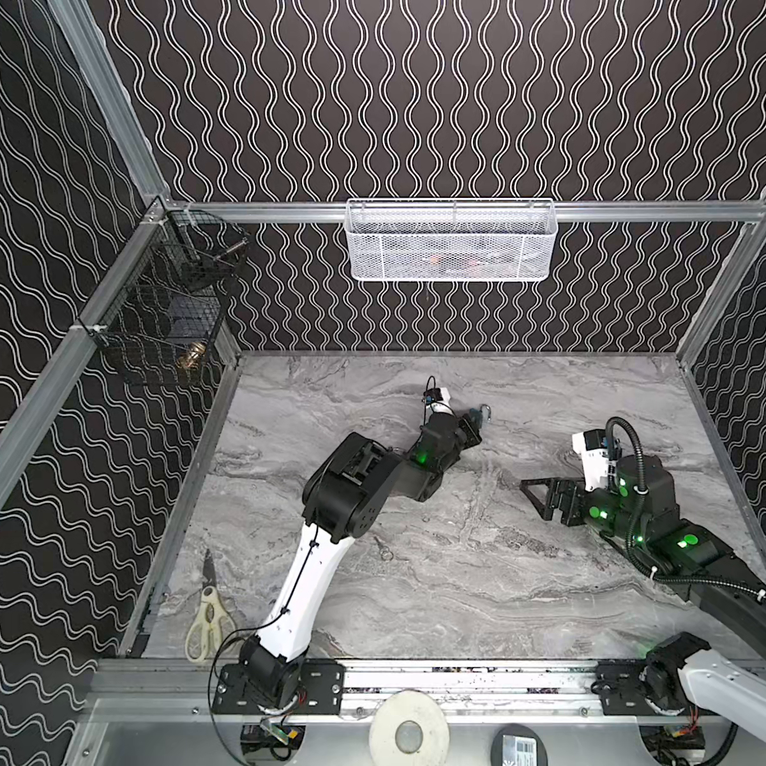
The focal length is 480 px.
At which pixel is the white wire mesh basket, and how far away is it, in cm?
(415, 243), 61.6 cm
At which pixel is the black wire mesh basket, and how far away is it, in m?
(161, 323), 0.956 m
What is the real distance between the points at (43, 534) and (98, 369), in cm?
26.4
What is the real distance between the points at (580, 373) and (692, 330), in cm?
30.0
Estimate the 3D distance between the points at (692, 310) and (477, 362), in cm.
53.8
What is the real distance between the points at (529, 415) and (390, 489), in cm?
55.2
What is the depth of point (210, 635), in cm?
81.0
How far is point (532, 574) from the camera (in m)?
0.881
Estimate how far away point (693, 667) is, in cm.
63.4
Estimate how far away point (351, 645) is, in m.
0.805
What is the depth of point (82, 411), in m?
0.740
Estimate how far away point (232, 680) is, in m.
0.759
